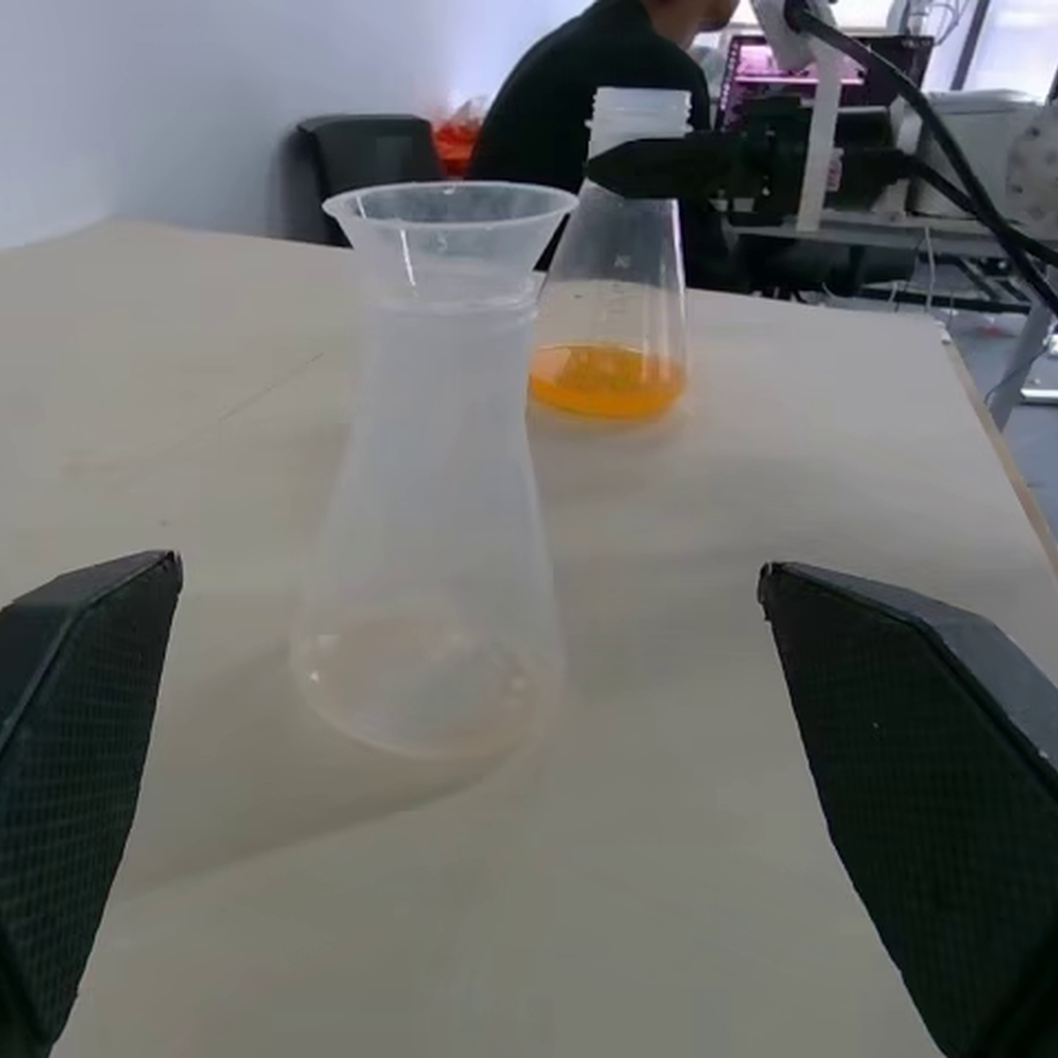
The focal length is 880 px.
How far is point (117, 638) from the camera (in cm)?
8.2
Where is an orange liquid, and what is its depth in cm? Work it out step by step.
Pixel: (605, 380)
Endpoints: (607, 344), (607, 417)
Size in the image = 417 - 344 = 73 px
True size ~ 3.8 cm
Depth = focal length * true size / size in the image = 880 * 3.8 / 73 = 45.8 cm
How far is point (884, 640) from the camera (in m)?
0.08
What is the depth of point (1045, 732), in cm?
6.3
